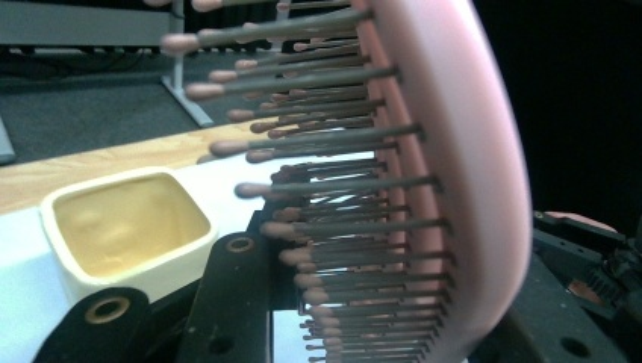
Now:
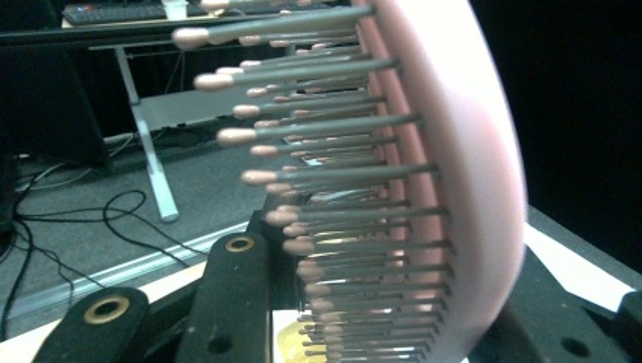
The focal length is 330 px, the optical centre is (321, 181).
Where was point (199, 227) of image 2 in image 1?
hidden
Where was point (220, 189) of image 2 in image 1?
[79, 132]
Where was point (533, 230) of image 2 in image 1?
hidden
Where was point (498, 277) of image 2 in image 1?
on the gripper
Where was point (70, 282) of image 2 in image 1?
out of view
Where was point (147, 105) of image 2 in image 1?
out of view
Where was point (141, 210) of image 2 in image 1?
out of view
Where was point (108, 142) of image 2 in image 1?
out of view
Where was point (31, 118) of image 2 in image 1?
out of view
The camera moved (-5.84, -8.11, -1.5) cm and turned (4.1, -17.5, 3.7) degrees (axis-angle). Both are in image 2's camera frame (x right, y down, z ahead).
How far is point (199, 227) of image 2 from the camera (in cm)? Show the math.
Match in image 1: hidden, so can't triangulate
Depth ≈ 136.1 cm
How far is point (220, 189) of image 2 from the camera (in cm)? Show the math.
Match in image 1: (79, 132)
Lens distortion: small
Corrected for the turn = (79, 132) rotated by (-4.1, 17.5, -3.7) degrees = (208, 172)
Parallax in y = 172 − 189 = -17 px
Pixels from centre = 172 − 181 = -9 px
Depth = (focal length × move down − pixels from centre × move ahead) / parallax = (330 × (-8.11) − (-9) × (-1.5)) / (-17) = (-2676.3 − 13.5) / (-17) = -2689.8 / (-17) = 158.2 cm
